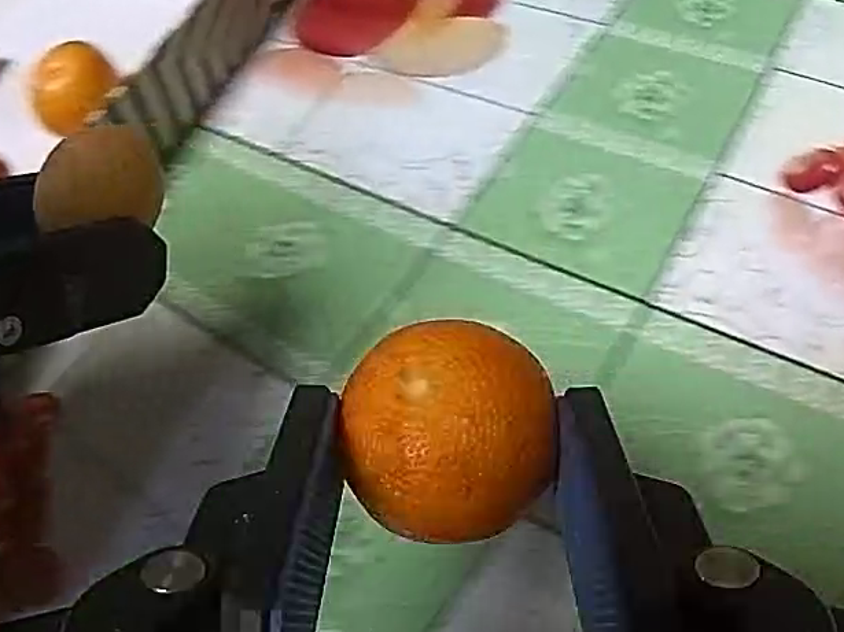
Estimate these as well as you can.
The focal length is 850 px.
Operator: Would taping a card over the right half of the image leave the round tan fruit at (102, 174) mostly uncovered?
a: no
b: yes
Robot: b
Operator: If this photo were flipped top to bottom, would the small orange at (445, 410) appear to the left or right of the round tan fruit at (102, 174)?
a: right
b: left
Robot: a
